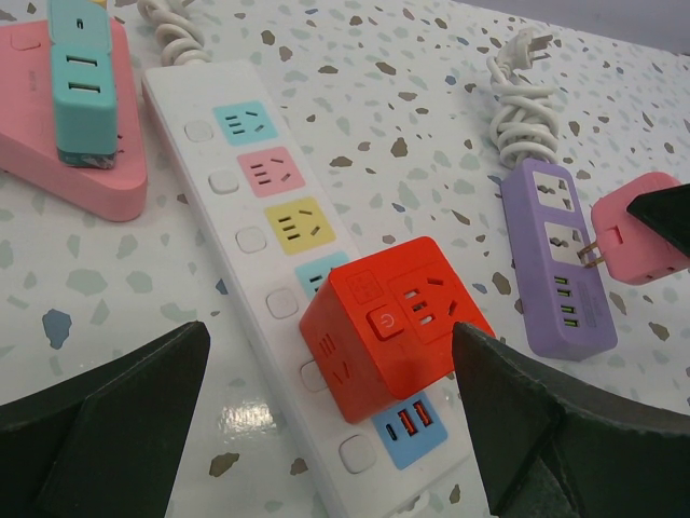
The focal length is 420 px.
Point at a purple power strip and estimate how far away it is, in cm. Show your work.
Location: (561, 270)
Edge pixels: (523, 161), (578, 360)
Size in pixels = sqrt((578 - 523)^2 + (360 - 161)^2) = 206 px
True size ≈ 15.7 cm
Distance from the camera = focal length * true size / size in pixels = 420 * 15.7 / 206 = 32.0 cm
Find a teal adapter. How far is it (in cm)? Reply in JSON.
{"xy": [84, 81], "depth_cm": 19.6}
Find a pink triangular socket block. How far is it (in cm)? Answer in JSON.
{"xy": [43, 162], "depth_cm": 22.0}
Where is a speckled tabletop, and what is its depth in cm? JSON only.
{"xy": [431, 119], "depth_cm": 38.5}
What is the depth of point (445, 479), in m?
0.23
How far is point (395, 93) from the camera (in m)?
0.39
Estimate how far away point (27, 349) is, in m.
0.21
